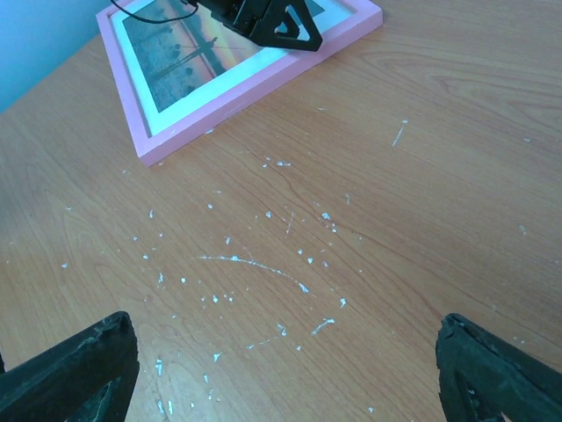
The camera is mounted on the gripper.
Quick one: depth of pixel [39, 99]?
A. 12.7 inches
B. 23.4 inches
B.
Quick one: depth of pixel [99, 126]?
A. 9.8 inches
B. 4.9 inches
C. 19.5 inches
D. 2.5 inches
C.
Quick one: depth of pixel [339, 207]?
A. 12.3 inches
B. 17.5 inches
A.
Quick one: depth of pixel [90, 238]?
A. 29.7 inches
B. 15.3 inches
B.
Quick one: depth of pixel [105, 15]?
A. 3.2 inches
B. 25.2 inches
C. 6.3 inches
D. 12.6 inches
B.
